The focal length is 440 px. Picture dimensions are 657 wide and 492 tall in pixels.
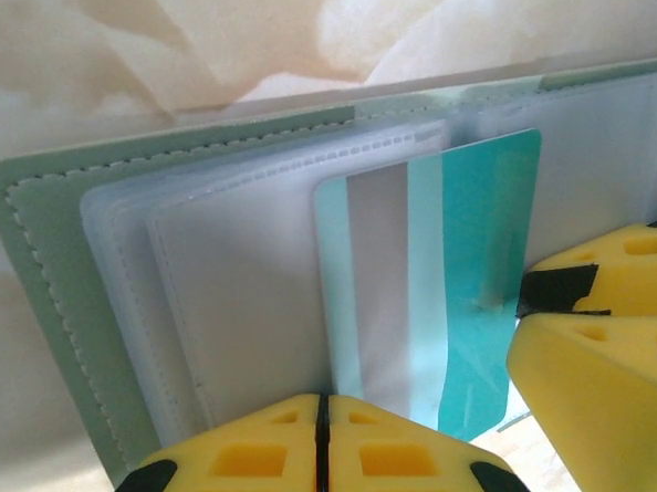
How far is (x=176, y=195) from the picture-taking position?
0.222 ft

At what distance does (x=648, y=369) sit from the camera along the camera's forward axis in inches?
2.57

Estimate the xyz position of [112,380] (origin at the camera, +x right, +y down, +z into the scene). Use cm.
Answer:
(-4.0, 2.5, 7.8)

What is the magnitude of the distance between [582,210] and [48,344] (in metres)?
0.12

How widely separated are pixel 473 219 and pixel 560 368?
33 mm

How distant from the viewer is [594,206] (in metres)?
0.11

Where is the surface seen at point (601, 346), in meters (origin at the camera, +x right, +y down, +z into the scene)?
(0.047, 0.017, 0.074)

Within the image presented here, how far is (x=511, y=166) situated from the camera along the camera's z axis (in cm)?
9.3

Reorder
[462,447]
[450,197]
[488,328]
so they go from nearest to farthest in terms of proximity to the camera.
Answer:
[462,447]
[450,197]
[488,328]

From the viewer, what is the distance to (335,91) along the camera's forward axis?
0.256 ft

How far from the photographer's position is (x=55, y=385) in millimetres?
76

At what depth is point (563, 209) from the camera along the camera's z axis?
108 millimetres

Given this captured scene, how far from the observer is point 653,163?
11.7 cm

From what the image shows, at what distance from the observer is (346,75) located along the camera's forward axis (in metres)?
0.08

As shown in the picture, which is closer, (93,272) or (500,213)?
(93,272)

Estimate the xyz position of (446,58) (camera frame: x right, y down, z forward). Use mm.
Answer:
(23, -36, 85)

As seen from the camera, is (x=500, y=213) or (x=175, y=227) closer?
(x=175, y=227)

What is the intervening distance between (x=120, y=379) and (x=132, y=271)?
0.92 inches

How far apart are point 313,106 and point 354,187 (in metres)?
0.02

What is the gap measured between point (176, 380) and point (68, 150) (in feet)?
0.14

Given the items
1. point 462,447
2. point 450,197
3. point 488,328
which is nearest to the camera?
point 462,447

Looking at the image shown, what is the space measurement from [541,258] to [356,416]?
0.06m

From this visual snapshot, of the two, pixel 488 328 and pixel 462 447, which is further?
pixel 488 328
